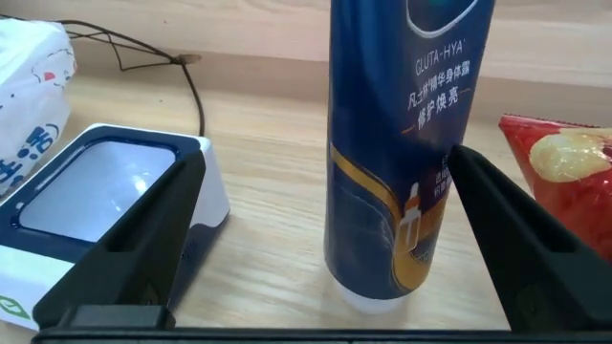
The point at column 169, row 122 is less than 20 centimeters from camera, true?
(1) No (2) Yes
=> (1)
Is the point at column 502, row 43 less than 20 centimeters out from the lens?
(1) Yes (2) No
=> (2)
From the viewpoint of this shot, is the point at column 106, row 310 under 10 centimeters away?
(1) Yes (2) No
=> (1)
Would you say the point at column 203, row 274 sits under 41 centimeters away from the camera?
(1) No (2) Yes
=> (2)
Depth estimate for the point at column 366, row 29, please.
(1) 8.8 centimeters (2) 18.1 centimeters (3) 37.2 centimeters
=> (1)
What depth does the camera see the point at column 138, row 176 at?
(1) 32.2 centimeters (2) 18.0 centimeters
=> (2)
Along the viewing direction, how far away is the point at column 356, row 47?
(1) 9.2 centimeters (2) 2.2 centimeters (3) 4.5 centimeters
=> (1)
